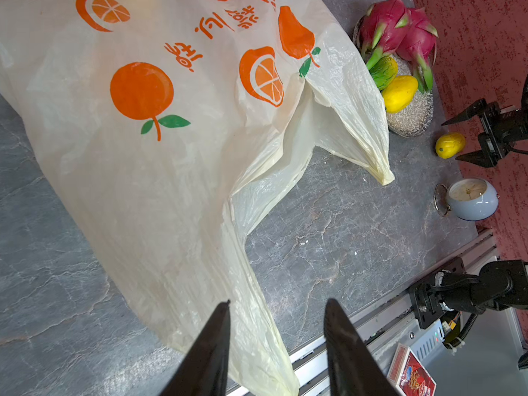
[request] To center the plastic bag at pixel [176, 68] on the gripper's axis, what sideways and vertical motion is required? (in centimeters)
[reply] The sideways and vertical offset from the gripper's axis to the plastic bag at pixel [176, 68] is 7.8 cm to the left and 6.6 cm up.
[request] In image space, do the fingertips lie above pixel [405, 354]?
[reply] Yes.
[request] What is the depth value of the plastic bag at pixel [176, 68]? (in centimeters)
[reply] About 19.7 cm from the camera.
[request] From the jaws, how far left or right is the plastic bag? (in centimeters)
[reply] 7.8 cm to the left to line up with the plastic bag.
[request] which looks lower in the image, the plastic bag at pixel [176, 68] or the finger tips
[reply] The finger tips are lower in the image.
